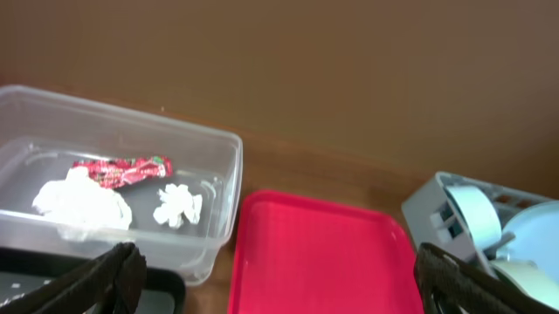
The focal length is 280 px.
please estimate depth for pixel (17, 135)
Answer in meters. That's 0.402 m.
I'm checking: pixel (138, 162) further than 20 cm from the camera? yes
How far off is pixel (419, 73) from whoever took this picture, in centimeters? Its depth is about 52.1 cm.
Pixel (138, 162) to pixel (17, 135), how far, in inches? Estimated: 6.7 in.
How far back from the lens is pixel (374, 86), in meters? Roughly 0.539 m from the viewpoint.
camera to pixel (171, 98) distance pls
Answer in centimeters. Close to 55.5 cm.
